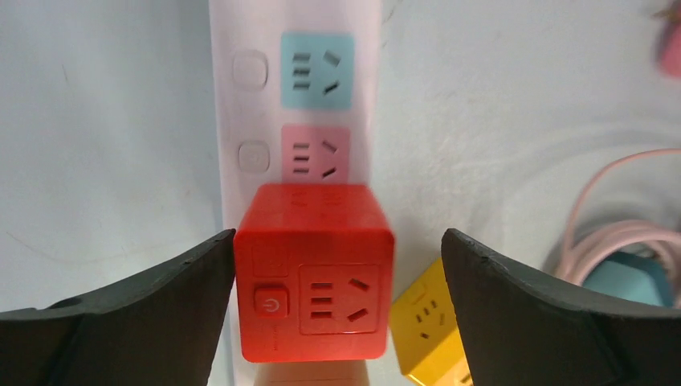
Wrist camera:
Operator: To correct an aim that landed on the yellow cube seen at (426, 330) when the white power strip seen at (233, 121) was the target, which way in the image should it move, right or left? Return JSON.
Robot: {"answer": "left"}
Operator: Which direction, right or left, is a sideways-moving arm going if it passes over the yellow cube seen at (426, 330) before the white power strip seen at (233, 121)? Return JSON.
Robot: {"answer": "left"}
